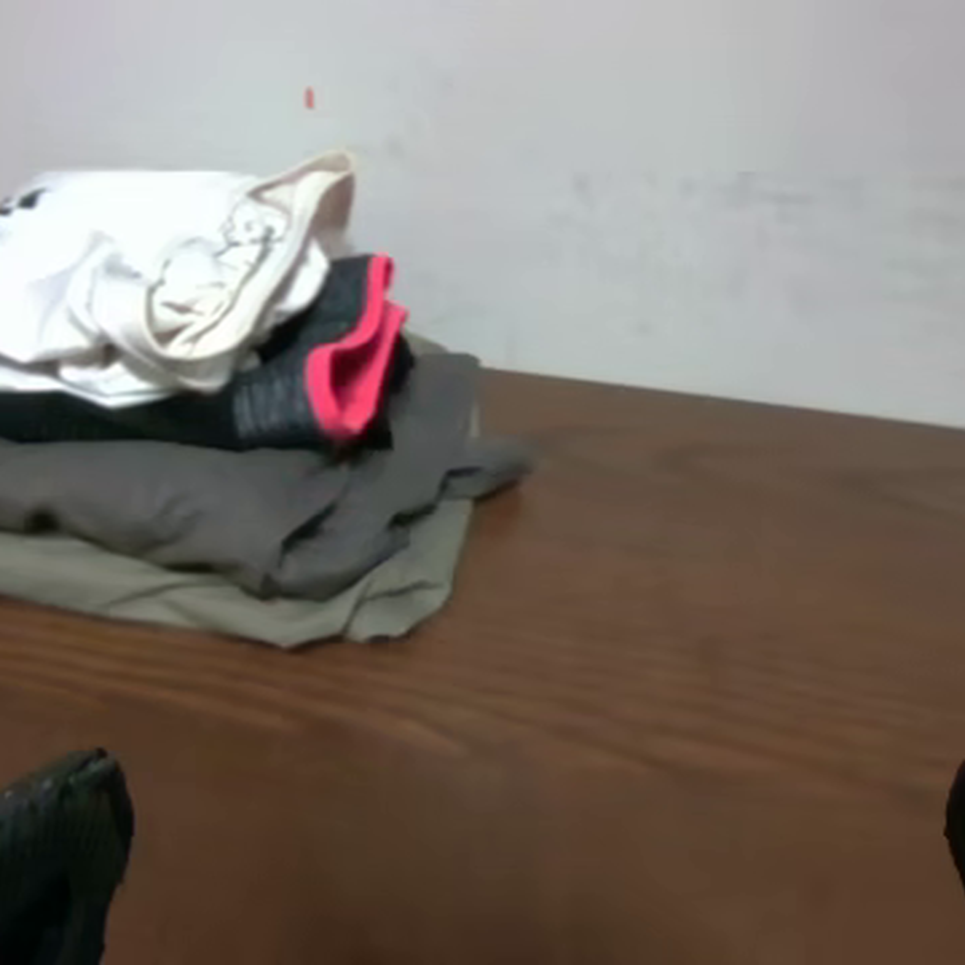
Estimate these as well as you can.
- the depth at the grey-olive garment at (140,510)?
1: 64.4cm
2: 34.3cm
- 2
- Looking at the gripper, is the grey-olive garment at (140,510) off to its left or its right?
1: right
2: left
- 2
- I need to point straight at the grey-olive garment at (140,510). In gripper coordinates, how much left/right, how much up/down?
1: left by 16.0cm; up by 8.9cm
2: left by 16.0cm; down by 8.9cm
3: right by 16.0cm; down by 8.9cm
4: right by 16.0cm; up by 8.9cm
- 2
